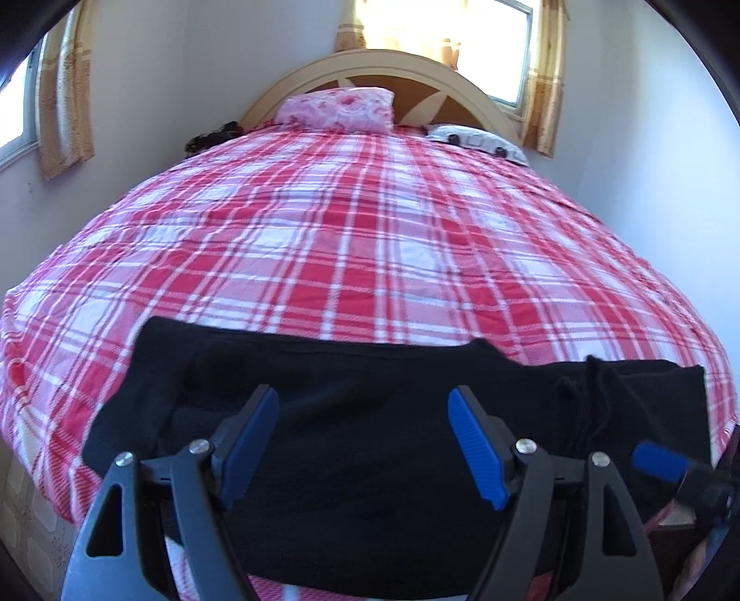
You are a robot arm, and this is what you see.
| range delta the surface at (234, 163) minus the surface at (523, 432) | 44 centimeters |
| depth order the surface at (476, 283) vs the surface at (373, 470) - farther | The surface at (476, 283) |
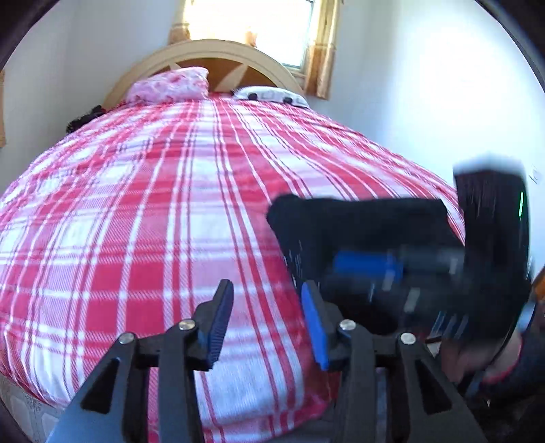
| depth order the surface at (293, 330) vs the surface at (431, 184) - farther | The surface at (431, 184) |
